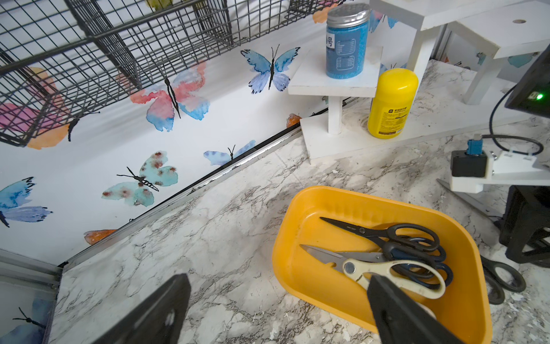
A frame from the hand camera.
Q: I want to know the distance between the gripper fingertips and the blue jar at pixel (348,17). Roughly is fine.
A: I'd put it at 34 cm.
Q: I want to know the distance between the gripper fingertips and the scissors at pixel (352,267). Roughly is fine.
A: I'd put it at 24 cm.
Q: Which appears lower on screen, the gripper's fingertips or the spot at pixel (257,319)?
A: The spot at pixel (257,319) is lower in the shot.
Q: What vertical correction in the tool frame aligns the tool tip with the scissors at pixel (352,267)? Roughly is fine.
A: The up/down move of the end effector in its own frame that lines it up with the scissors at pixel (352,267) is 16 cm down.
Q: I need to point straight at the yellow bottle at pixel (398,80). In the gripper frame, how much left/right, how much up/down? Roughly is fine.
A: It's 22 cm right and 7 cm up in the gripper's frame.
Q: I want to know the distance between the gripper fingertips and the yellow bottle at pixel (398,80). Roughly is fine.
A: I'd put it at 40 cm.
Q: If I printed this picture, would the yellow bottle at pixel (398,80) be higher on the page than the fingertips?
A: Yes.
